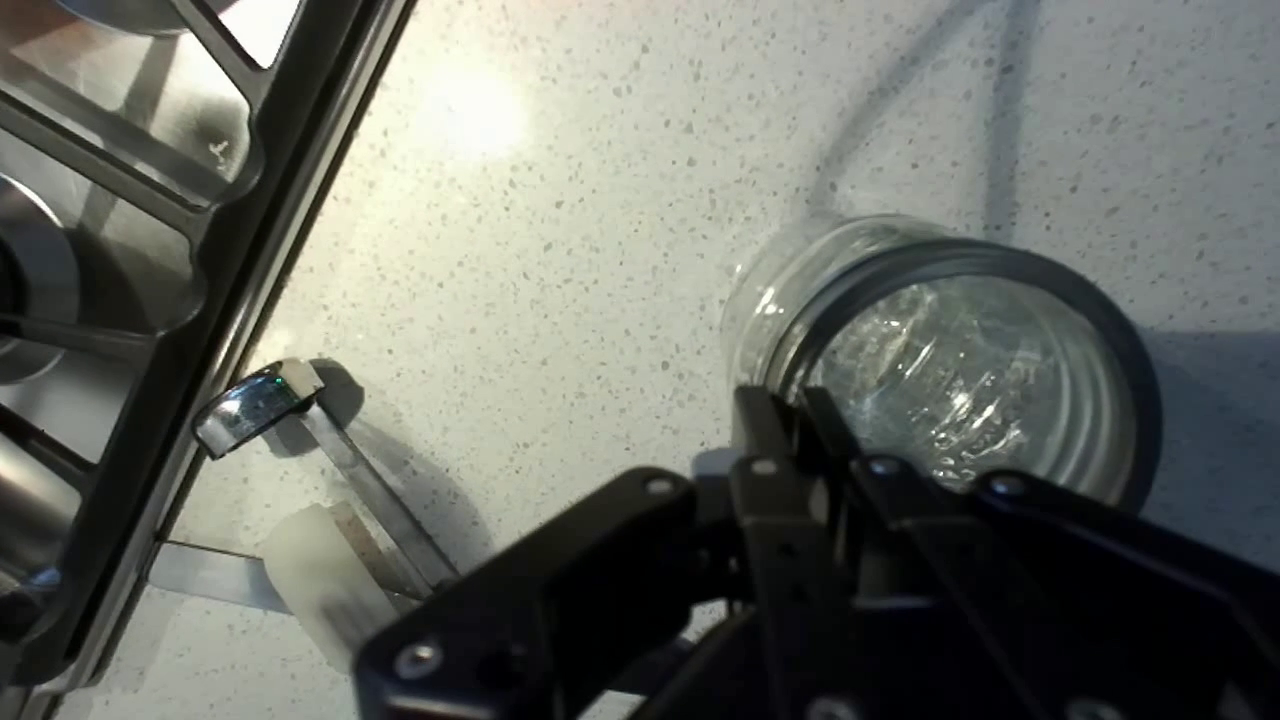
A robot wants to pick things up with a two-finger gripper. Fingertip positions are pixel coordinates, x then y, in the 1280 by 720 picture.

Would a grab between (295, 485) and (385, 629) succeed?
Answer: Yes

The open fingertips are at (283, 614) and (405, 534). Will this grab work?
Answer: Yes

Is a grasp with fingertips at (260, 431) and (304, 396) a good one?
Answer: No

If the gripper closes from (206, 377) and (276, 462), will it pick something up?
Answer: Yes

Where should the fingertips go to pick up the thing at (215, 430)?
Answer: [[239, 359], [300, 435]]

